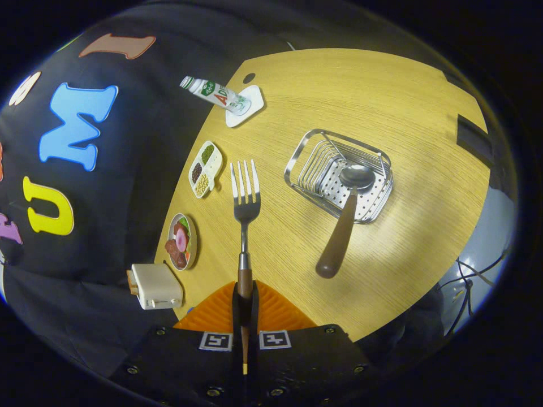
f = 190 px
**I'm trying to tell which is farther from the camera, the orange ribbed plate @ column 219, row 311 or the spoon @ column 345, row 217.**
In terms of distance to the camera, between the orange ribbed plate @ column 219, row 311 and the spoon @ column 345, row 217 the larger belongs to the spoon.

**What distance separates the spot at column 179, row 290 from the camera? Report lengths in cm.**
The distance between the lens and the spot at column 179, row 290 is 47.6 centimetres.

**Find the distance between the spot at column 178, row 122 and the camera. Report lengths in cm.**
The distance between the lens and the spot at column 178, row 122 is 58.3 centimetres.

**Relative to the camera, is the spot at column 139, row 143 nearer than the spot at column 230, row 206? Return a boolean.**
False

